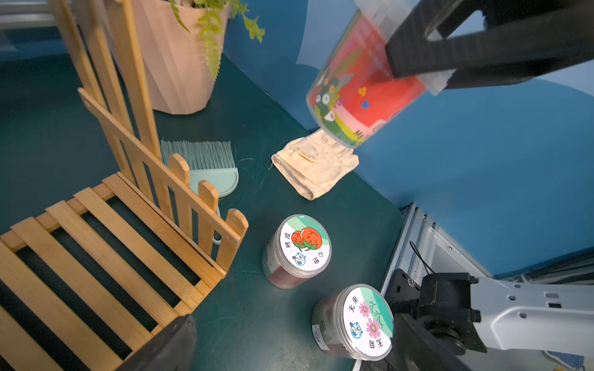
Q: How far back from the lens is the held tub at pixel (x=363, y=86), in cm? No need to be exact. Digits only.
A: 12
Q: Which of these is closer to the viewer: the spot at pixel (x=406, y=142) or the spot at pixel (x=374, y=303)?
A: spot at pixel (x=374, y=303)
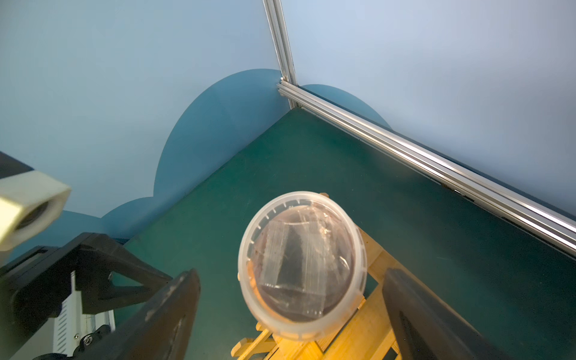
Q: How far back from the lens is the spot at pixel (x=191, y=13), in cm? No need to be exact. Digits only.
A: 46
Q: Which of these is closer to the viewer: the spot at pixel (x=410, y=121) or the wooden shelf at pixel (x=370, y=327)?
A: wooden shelf at pixel (x=370, y=327)
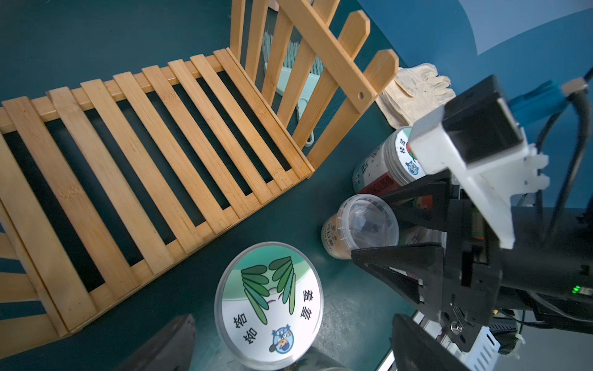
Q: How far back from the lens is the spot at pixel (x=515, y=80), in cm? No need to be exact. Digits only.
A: 40
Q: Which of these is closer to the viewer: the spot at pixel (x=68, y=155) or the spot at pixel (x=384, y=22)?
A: spot at pixel (x=68, y=155)
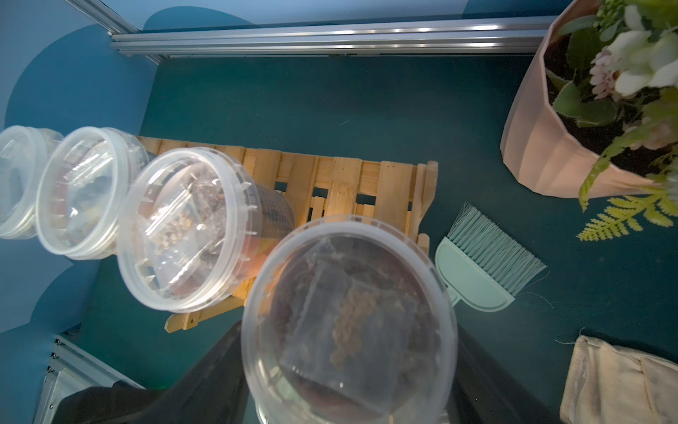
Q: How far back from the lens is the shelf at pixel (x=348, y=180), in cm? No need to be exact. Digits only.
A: 16
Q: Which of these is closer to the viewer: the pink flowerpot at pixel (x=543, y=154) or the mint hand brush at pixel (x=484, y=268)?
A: pink flowerpot
